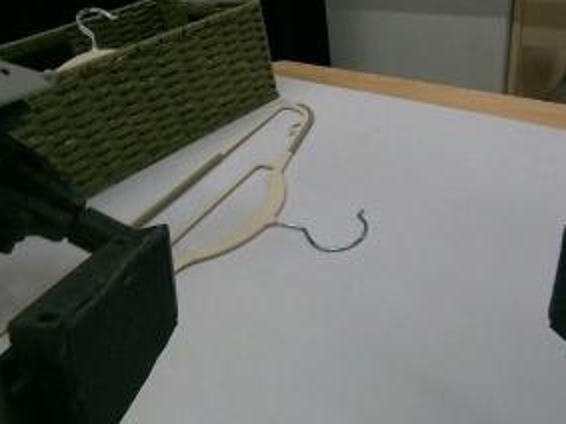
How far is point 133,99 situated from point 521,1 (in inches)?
51.27

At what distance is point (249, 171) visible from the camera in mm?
430

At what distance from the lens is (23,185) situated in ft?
0.95

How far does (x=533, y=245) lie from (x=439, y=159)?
0.13m

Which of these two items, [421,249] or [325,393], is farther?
[421,249]

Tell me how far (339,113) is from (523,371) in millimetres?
354

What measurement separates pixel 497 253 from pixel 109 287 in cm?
26.6

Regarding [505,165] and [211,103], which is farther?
[211,103]

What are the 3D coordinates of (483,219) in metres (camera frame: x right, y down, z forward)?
(0.147, 0.005, 0.305)

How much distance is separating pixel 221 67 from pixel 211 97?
0.04 metres

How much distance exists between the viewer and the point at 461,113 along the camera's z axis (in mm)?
440

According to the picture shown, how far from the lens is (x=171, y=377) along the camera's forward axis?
0.846 ft

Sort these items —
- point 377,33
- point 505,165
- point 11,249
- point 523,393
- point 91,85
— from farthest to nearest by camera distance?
point 377,33, point 91,85, point 505,165, point 11,249, point 523,393

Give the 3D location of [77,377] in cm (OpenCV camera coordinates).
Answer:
(-2.9, 2.4, 6.4)

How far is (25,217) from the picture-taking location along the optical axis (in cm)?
27.8

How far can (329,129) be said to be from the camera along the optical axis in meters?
0.47

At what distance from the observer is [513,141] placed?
379mm

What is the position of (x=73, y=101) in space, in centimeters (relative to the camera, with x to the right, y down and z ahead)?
(-19.2, -10.2, 41.8)

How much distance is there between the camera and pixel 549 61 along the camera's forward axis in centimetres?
151.9

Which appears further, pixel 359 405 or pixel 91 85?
pixel 91 85

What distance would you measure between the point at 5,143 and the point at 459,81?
150.6cm

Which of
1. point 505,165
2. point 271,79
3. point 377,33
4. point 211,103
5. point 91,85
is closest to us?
point 505,165

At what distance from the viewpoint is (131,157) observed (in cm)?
47.1
